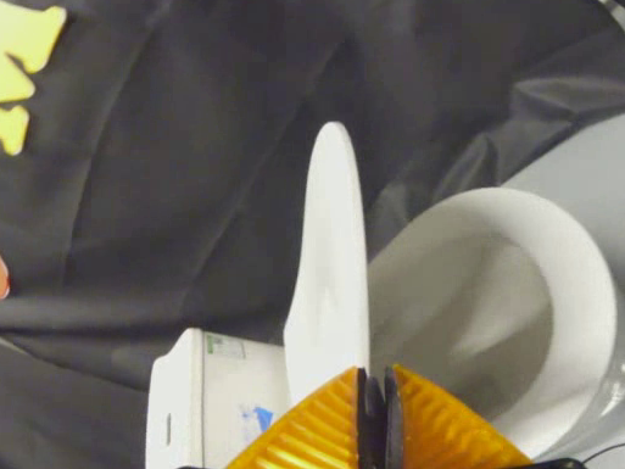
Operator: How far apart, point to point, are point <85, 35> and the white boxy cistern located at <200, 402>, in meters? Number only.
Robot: 0.815
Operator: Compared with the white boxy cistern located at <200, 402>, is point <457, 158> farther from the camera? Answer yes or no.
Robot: yes
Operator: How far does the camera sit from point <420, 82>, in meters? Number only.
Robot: 0.827
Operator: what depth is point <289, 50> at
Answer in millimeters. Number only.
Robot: 771
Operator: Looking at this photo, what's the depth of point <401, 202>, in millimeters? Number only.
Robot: 1077
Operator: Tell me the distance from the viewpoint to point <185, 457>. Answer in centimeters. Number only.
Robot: 39.7
